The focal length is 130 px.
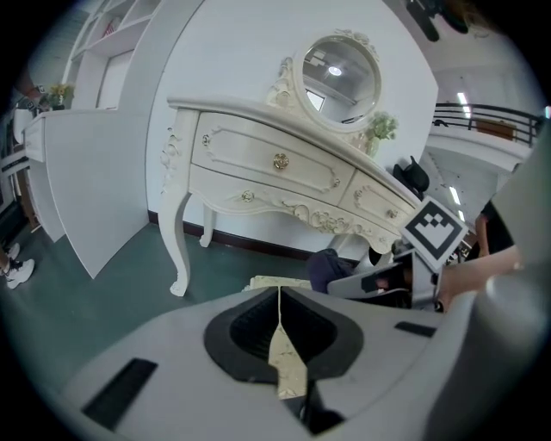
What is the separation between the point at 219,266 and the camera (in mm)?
741

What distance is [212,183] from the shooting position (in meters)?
0.27

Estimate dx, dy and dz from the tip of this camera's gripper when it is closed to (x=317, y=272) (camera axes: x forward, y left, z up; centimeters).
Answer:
(8.5, -5.7, -3.1)

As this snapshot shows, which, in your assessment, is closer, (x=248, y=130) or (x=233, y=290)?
(x=248, y=130)

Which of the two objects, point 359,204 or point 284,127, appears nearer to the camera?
point 284,127

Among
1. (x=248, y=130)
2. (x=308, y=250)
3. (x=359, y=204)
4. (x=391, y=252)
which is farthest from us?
(x=308, y=250)

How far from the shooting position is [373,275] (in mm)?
127

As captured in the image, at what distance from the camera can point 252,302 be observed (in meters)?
0.07

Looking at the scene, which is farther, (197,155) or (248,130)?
(197,155)

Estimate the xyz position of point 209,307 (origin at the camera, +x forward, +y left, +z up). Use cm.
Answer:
(6.4, 4.0, -5.2)

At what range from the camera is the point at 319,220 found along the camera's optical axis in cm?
36.3

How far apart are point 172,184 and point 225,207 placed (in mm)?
158

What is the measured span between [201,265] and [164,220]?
19.59 inches

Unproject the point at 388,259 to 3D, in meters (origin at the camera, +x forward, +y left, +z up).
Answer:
(0.493, -0.537, -0.189)

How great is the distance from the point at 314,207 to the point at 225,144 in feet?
0.87

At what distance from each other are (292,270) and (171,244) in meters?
0.79

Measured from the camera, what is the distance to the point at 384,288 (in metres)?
0.12

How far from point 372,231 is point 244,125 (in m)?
0.49

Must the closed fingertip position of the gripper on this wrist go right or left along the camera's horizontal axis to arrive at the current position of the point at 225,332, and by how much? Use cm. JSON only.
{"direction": "left", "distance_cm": 3.0}

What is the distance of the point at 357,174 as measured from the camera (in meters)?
0.31

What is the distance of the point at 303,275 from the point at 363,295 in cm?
85.5

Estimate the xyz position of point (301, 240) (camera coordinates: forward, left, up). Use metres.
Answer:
(0.959, -0.189, -0.154)

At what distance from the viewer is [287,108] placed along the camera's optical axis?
19.89 inches

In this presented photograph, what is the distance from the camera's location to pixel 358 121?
1.748 ft

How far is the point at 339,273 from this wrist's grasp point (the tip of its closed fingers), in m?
0.11

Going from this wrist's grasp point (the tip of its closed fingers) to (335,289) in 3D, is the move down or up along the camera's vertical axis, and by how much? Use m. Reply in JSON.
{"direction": "down", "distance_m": 0.044}

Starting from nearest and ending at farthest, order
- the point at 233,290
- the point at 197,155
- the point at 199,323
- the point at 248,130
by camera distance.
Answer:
the point at 199,323, the point at 248,130, the point at 197,155, the point at 233,290
